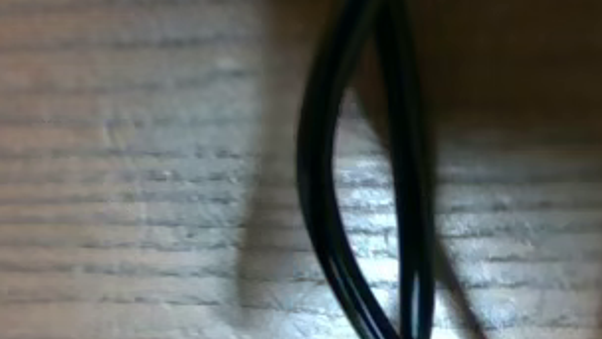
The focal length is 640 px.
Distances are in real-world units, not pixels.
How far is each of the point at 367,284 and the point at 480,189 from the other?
2.1 centimetres

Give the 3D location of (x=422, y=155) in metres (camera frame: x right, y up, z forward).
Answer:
(0.017, 0.002, 0.089)

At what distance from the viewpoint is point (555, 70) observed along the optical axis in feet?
0.27

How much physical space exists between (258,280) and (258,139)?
0.080ft

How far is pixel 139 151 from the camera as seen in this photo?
0.10 meters

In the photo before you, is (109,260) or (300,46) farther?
(109,260)

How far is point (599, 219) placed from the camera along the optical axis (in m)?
0.09

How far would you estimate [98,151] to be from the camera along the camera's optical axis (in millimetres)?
102

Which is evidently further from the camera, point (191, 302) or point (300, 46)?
point (191, 302)

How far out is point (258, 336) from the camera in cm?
11.0

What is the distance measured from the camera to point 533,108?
0.08 m

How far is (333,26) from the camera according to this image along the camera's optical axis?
0.08m

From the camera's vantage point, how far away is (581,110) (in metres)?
0.08

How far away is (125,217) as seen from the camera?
10.6 centimetres

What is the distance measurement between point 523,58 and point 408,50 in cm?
1.5

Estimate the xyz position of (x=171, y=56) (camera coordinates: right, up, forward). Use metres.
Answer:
(-0.017, 0.015, 0.093)

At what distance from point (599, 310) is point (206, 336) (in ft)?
0.21

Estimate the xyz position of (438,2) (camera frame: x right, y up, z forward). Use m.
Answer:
(0.018, 0.021, 0.082)

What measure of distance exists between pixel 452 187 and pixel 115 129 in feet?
0.17
